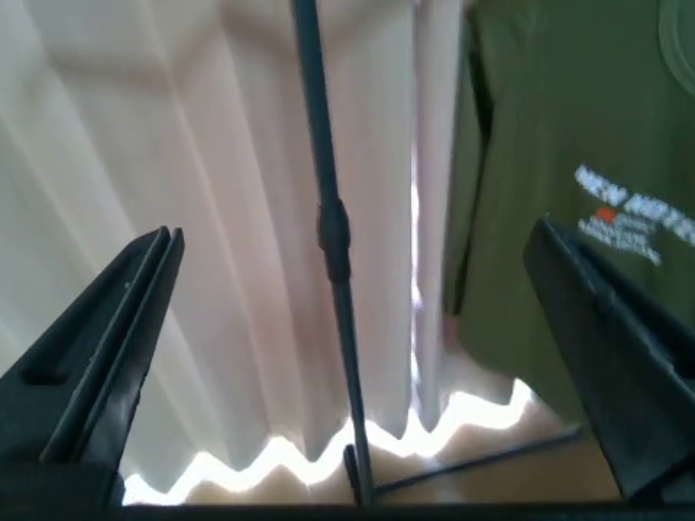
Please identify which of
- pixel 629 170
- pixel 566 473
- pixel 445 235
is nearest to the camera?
pixel 629 170

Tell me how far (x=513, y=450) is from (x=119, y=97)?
3.437 ft

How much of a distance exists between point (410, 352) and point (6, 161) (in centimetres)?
66.1

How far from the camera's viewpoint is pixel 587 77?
0.44 metres

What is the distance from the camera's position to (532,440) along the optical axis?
1101mm

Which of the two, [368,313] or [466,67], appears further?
[368,313]

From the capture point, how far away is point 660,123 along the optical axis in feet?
1.36

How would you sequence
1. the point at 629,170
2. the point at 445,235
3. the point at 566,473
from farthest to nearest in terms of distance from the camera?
the point at 566,473, the point at 445,235, the point at 629,170

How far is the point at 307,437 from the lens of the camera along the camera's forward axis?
99.7 centimetres

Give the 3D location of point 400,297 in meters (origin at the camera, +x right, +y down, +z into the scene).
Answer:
(0.080, 0.057, 0.739)

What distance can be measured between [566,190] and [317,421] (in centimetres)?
68.7

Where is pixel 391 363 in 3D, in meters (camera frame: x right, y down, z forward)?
(0.079, 0.189, 0.872)

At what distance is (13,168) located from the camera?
49.3cm

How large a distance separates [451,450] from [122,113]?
0.97 m

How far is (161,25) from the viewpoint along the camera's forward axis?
45.4 cm

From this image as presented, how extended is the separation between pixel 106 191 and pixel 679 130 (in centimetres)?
56.7

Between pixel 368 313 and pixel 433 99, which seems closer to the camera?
pixel 433 99

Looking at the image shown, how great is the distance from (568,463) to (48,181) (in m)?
1.14

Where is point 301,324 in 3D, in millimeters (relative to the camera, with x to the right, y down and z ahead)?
(-76, 105, 772)

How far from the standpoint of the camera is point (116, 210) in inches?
21.55

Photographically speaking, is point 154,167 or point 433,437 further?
point 433,437

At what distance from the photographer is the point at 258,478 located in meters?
1.08

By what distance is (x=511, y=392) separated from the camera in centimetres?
104.5
